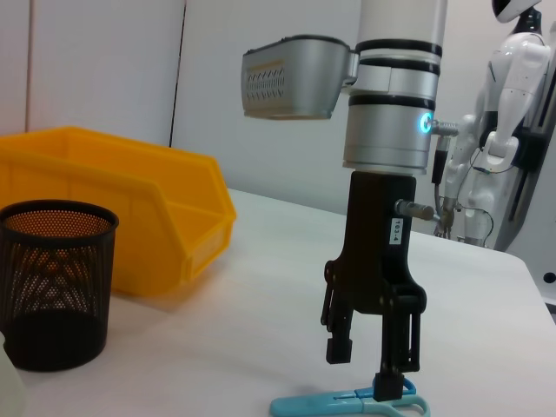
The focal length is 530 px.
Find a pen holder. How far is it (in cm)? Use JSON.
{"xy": [56, 278], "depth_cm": 36.5}
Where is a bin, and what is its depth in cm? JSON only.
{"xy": [131, 201], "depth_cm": 46.7}
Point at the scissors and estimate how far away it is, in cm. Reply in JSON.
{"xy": [347, 404], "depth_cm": 39.1}
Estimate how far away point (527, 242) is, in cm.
200.4
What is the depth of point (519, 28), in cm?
193.9
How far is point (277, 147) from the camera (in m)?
0.917
